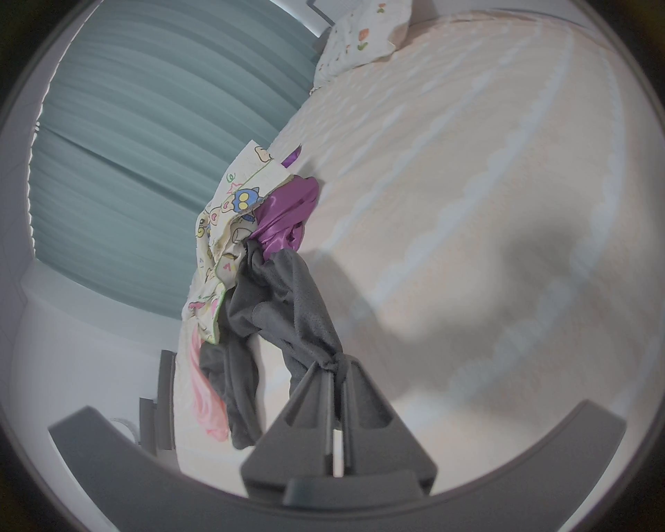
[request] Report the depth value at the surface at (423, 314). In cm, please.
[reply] 9.5 centimeters
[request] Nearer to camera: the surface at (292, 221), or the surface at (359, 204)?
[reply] the surface at (359, 204)
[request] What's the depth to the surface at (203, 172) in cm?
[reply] 108.7 centimeters
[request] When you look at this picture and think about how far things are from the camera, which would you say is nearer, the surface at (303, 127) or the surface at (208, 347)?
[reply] the surface at (208, 347)
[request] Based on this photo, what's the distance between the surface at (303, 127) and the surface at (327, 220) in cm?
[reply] 47.1 centimeters
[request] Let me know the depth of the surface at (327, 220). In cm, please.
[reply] 19.3 centimeters
